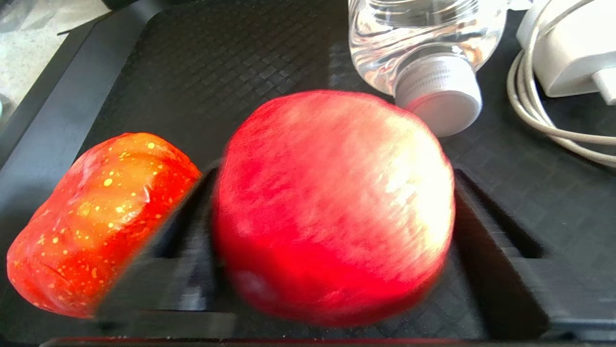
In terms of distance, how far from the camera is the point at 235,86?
23.2cm

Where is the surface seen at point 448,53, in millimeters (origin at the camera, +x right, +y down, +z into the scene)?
(63, -55, 142)

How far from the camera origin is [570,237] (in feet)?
0.448

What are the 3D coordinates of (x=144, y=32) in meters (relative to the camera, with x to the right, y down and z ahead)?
(-0.152, -0.132, 0.292)

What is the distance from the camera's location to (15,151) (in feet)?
0.676

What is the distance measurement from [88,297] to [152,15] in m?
0.289

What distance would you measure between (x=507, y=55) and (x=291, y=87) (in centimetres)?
13.5

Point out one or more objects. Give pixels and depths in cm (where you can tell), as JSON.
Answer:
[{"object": "clear water bottle", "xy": [423, 47]}, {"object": "round glossy red fruit", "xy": [332, 206]}, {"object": "black textured tray", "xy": [217, 58], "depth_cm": 25.2}]

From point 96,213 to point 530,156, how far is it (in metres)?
0.190

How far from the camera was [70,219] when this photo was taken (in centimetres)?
10.8

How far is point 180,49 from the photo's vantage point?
268 mm

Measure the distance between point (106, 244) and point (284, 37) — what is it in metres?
0.198

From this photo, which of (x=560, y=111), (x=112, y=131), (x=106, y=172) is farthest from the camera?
(x=112, y=131)

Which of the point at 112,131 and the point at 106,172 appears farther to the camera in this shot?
the point at 112,131

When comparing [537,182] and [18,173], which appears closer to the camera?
[537,182]

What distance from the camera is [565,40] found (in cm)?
15.1

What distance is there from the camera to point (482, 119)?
171 millimetres

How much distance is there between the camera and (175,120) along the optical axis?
228 mm
